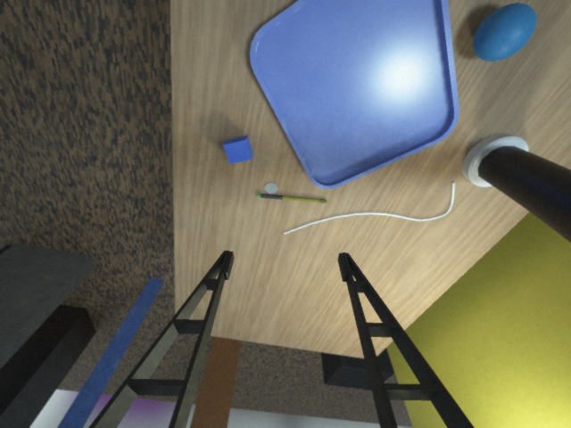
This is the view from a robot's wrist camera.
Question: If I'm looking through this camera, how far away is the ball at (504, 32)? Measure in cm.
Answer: 26.4 cm.

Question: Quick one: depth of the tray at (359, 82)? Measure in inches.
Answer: 13.3 in.

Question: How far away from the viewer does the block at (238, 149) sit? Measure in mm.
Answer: 373 mm.

